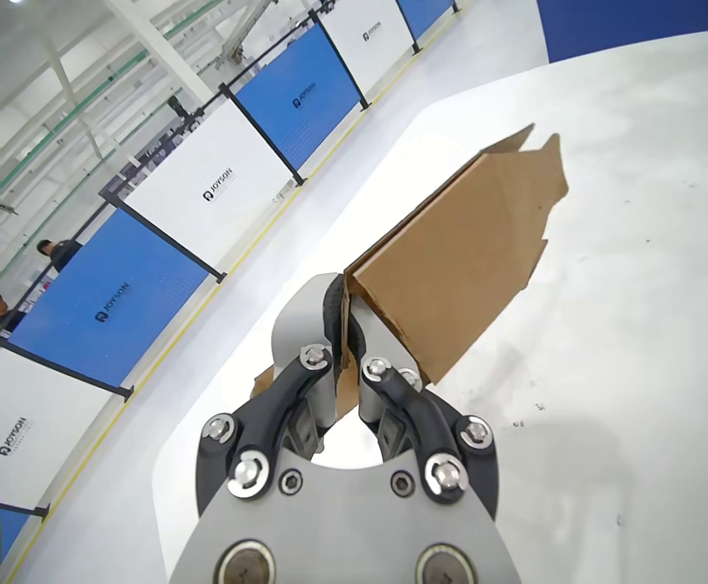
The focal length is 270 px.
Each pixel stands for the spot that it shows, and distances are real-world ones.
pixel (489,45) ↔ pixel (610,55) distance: 2.95 metres
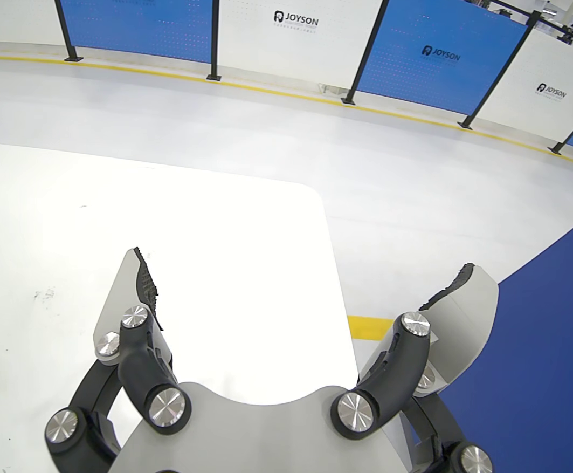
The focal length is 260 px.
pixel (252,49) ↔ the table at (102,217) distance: 2.59 metres
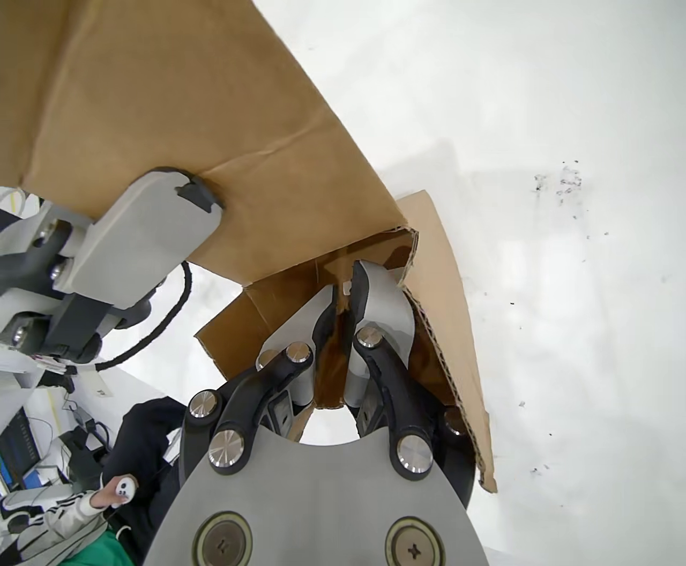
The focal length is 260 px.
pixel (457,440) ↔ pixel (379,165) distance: 0.16 metres
